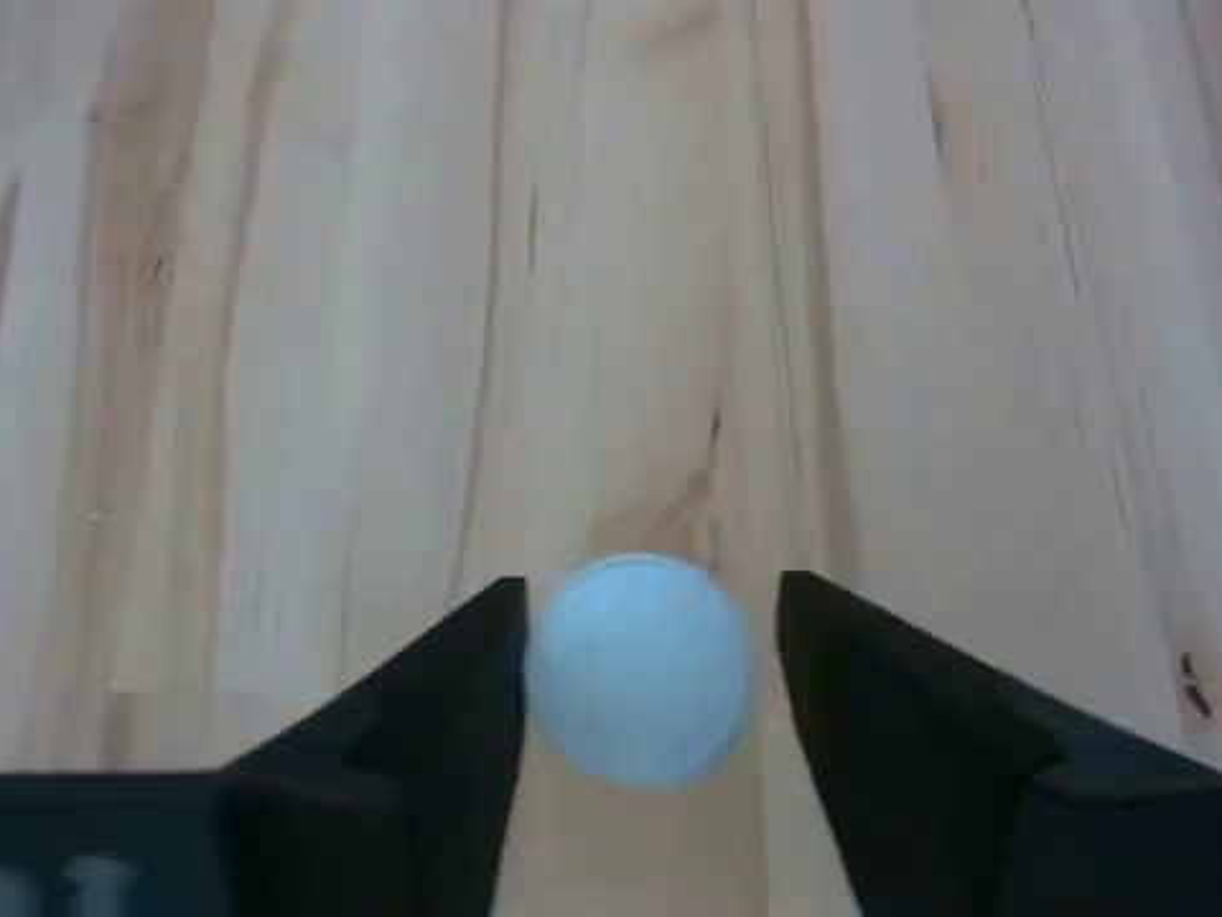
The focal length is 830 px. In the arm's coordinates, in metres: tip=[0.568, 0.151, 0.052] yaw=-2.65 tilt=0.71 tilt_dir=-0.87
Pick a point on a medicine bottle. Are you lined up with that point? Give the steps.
Medicine bottle: pixel (637, 668)
Going straight down, the gripper lands at: (649, 610)
Error right in the image ≈ 0.000 m
Error up in the image ≈ -0.009 m
Image right, in the arm's axes = (cos(yaw), sin(yaw)) = (cos(-2.65), sin(-2.65)) = (-0.882, -0.472)
Image up, in the arm's axes = (-sin(yaw), cos(yaw)) = (0.472, -0.882)
Move = error right · image right + error up · image up = 0.000 · (-0.882, -0.472) + (-0.009) · (0.472, -0.882) = (-0.004, 0.008) m
Target = tip + move = (0.568, 0.151) + (-0.004, 0.008) = (0.564, 0.159) m
Distance to move = √((-0.004)² + 0.008²) = 0.009 m
Lined up (within 0.02 m)? 0.009 < 0.02, so yes
